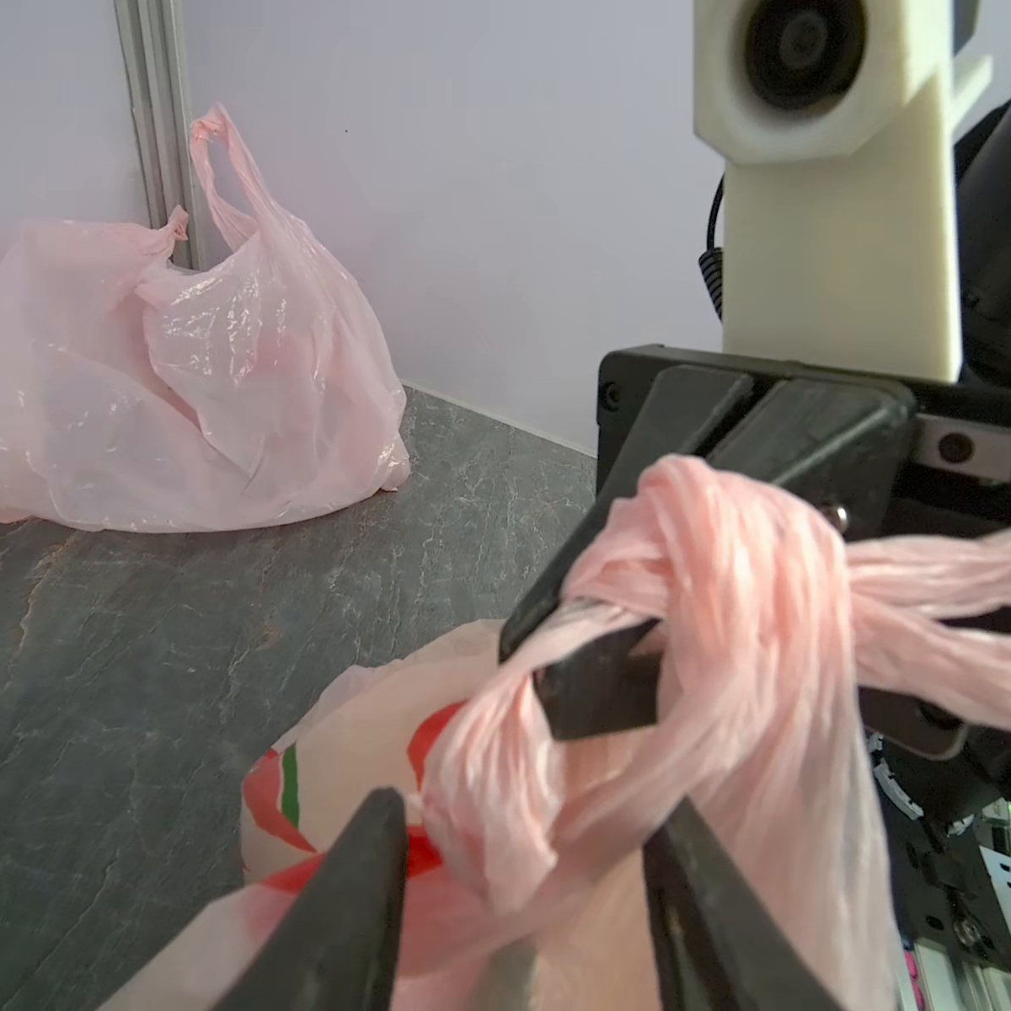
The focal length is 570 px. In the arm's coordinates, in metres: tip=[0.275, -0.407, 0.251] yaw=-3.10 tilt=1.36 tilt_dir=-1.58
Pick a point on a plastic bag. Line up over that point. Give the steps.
Plastic bag: at (795, 616)
Spot straight below the gripper: (514, 819)
Error right in the image ≈ 0.026 m
Error up in the image ≈ 0.005 m
Image right, in the arm's axes = (cos(yaw), sin(yaw)) = (cos(-3.10), sin(-3.10)) = (-0.999, -0.042)
Image up, in the arm's axes = (-sin(yaw), cos(yaw)) = (0.042, -0.999)
Move = error right * image right + error up * image up = 0.026 * (-0.999, -0.042) + 0.005 * (0.042, -0.999) = (-0.026, -0.006) m
Goal = tip + move = (0.275, -0.407) + (-0.026, -0.006) = (0.249, -0.413) m
Distance to move = sqrt((-0.026)^2 + (-0.006)^2) = 0.027 m
Lined up before the move (within 0.02 m)? 0.027 >= 0.02, so no
